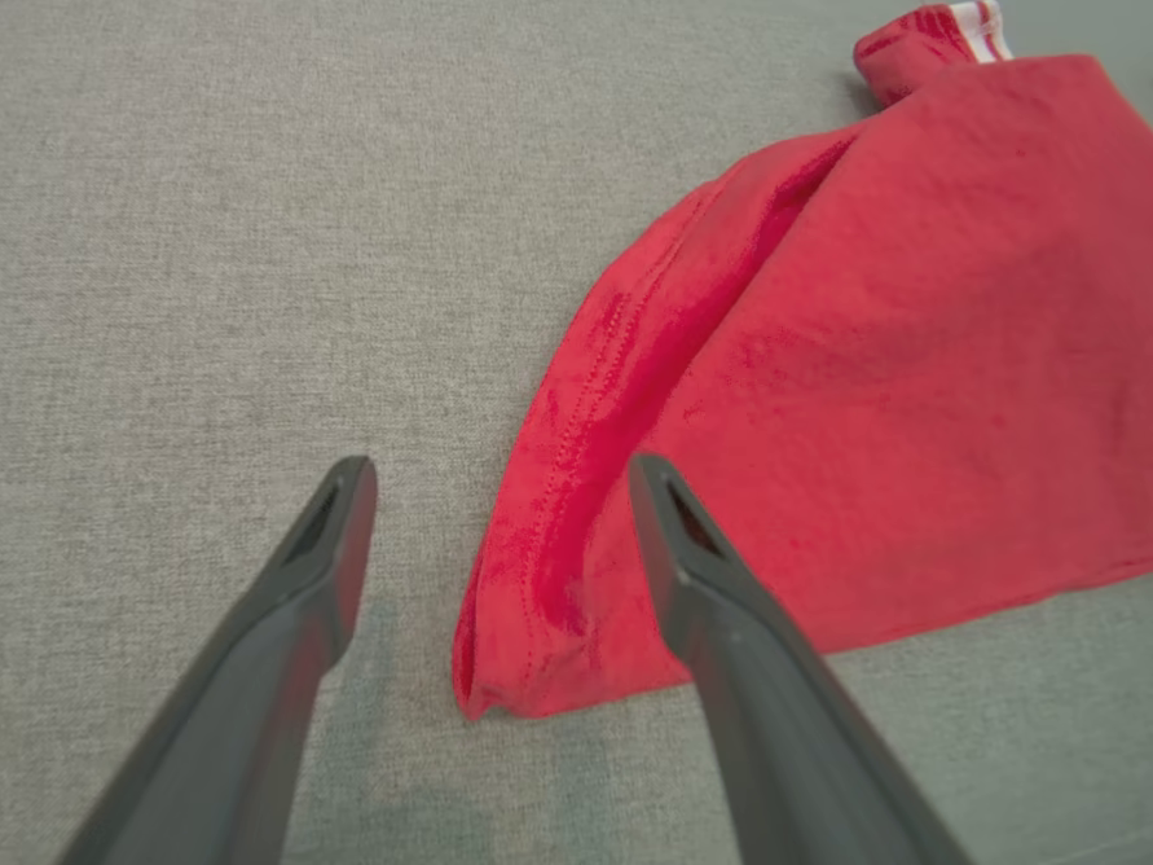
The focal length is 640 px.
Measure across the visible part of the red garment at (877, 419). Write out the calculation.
Real size ≈ 15.2 cm
Opposite edges: (819, 135), (921, 630)
Size in the image = √((921 - 819)² + (630 - 135)²) = 505 px
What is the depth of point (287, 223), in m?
0.198
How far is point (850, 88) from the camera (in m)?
0.291
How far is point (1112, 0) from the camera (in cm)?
71.2
